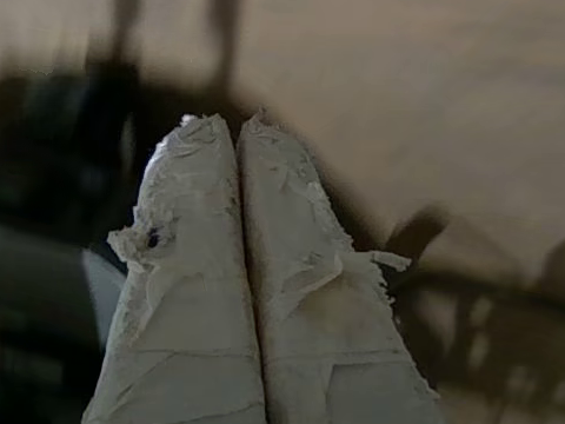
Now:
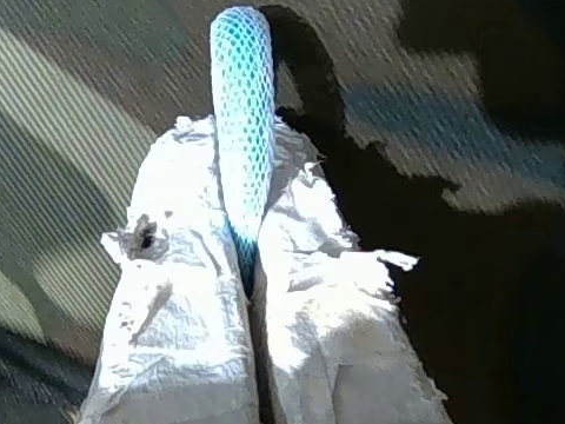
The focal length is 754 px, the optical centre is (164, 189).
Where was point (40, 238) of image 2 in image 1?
out of view
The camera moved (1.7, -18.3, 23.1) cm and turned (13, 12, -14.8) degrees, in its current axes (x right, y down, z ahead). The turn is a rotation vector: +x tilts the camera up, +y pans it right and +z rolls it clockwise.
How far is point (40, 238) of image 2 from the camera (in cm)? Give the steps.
Same point in image 1: out of view, so can't triangulate
Depth by eye ≈ 15.3 cm
